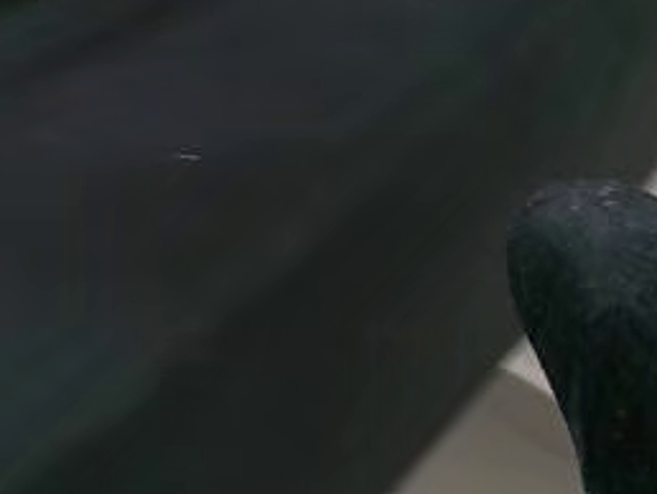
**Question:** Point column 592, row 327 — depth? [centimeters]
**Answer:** I'd say 8.9 cm.

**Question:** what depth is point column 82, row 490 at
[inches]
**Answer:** It's 6.0 in away.

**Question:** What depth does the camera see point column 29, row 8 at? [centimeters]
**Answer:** Maybe 22.5 cm.

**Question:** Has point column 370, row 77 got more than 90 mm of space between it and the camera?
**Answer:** Yes

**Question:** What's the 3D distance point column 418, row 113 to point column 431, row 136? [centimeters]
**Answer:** ~0.6 cm

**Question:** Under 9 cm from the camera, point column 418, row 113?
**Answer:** No

